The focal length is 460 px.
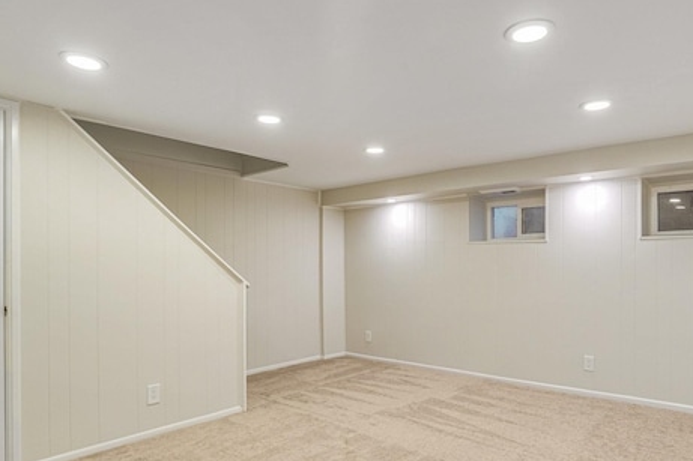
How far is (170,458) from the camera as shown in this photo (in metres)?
2.87

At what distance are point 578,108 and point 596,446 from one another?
2.16 meters

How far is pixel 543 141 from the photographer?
11.5ft

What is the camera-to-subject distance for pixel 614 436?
9.70 ft

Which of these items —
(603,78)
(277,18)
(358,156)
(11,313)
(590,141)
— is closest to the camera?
(277,18)

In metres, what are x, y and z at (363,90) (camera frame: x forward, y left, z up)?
(2.60, -0.10, 0.76)

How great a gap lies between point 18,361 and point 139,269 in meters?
0.84

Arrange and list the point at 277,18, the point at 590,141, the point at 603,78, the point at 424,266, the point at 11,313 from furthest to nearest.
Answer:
the point at 424,266 > the point at 590,141 > the point at 11,313 > the point at 603,78 > the point at 277,18

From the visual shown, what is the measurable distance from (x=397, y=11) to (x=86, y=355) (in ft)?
8.88

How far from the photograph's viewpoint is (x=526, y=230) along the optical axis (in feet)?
15.0

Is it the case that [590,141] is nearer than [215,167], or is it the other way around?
[590,141]

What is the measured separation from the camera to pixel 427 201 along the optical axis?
17.2 feet

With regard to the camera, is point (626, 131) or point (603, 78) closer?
point (603, 78)

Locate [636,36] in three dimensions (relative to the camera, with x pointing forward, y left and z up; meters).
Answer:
(1.89, -1.20, 0.80)

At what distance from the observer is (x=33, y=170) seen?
114 inches

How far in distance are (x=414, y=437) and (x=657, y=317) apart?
227cm

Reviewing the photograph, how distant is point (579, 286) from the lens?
13.2 ft

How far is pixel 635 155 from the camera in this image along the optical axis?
11.1 ft

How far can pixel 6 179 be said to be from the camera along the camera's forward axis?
281 centimetres

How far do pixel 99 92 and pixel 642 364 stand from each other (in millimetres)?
4351

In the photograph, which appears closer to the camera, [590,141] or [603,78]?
[603,78]

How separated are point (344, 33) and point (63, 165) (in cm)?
204

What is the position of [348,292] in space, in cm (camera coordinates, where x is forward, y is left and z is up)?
(604, -4, -82)
